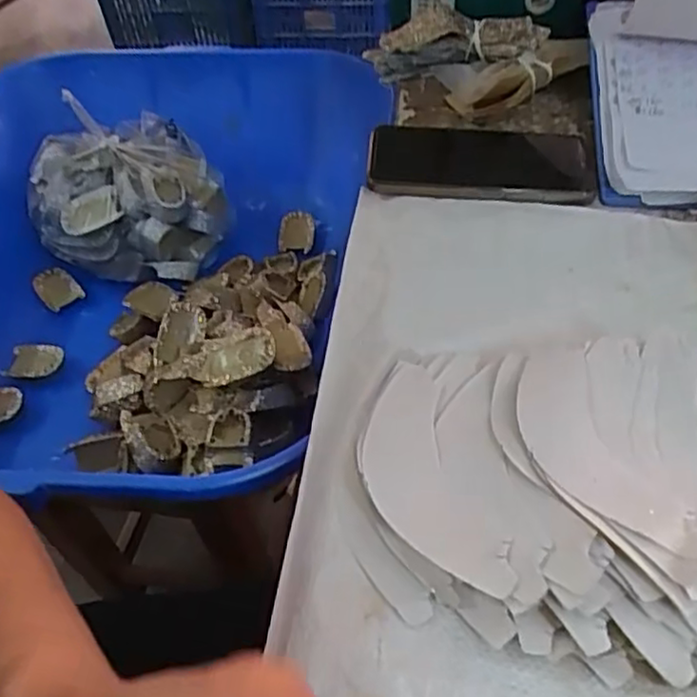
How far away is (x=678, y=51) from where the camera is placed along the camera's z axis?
0.538 metres

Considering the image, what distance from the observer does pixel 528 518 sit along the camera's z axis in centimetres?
28.4

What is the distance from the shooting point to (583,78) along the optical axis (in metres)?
0.576

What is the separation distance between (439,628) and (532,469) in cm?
7.9

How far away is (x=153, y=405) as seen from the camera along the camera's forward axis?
0.621 meters

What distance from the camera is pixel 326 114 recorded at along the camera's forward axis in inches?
33.56

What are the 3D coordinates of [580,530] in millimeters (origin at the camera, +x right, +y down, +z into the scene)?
(95, 74, 275)

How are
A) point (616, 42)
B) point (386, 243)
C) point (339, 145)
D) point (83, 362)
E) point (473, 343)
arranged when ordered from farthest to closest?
point (339, 145) > point (83, 362) > point (616, 42) > point (386, 243) > point (473, 343)

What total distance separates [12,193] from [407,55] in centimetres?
48.6

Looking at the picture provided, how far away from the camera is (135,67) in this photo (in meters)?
0.869

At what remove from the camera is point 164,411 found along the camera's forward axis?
0.636m

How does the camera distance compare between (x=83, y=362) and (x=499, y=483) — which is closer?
(x=499, y=483)

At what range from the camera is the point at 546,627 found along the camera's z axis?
275 millimetres

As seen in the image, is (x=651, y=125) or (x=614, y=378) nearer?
(x=614, y=378)

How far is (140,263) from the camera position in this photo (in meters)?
0.771

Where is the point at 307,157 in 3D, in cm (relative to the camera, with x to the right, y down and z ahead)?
(-5.3, -25.0, 88.9)

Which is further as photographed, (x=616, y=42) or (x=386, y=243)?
(x=616, y=42)

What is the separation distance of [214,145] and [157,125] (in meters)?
0.115

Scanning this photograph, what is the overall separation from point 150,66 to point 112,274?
0.282 m

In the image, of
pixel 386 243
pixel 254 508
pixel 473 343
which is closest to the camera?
pixel 473 343

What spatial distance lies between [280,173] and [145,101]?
0.195 meters

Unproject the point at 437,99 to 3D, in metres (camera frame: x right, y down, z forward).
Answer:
(0.075, -0.209, 0.566)

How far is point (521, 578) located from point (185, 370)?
1.330ft
